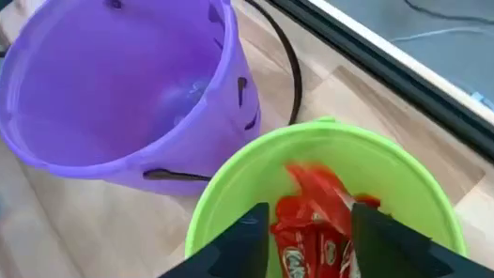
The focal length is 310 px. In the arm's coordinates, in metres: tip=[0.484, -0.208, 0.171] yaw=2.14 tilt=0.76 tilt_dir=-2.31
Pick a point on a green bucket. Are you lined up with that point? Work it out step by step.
Green bucket: pixel (402, 188)
Going straight down, the gripper lands at: (344, 255)
Gap right in the image: about 0.040 m
Gap up in the image: about 0.033 m
Image right, in the arm's axes = (cos(yaw), sin(yaw)) = (cos(2.14), sin(2.14)) = (-0.539, 0.842)
Image up, in the arm's axes = (-sin(yaw), cos(yaw)) = (-0.842, -0.539)
Move = gap right * image right + gap up * image up = 0.040 * (-0.539, 0.842) + 0.033 * (-0.842, -0.539) = (-0.049, 0.016) m
Goal = tip + move = (0.484, -0.208) + (-0.049, 0.016) = (0.435, -0.192) m
Distance to move = sqrt((-0.049)^2 + 0.016^2) = 0.052 m
Lined up (within 0.02 m)? 0.052 >= 0.02, so no
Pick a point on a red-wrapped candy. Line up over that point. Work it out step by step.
Red-wrapped candy: pixel (313, 258)
Going straight down, the gripper lands at: (344, 255)
Gap right in the image: about -0.023 m
Gap up in the image: about -0.003 m
Image right, in the arm's axes = (cos(yaw), sin(yaw)) = (cos(2.14), sin(2.14)) = (-0.539, 0.842)
Image up, in the arm's axes = (-sin(yaw), cos(yaw)) = (-0.842, -0.539)
Move = gap right * image right + gap up * image up = -0.023 * (-0.539, 0.842) + (-0.003) * (-0.842, -0.539) = (0.015, -0.018) m
Goal = tip + move = (0.484, -0.208) + (0.015, -0.018) = (0.499, -0.226) m
Distance to move = sqrt(0.015^2 + (-0.018)^2) = 0.023 m
Lined up before moving (within 0.02 m)? 0.023 >= 0.02, so no
